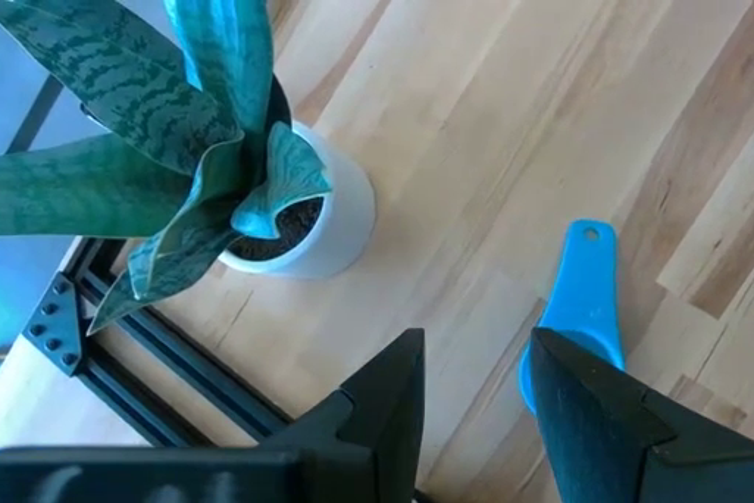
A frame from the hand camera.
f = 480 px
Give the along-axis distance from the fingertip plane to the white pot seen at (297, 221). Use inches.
7.3 in
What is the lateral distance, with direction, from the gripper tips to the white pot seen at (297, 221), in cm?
9.7 cm to the left
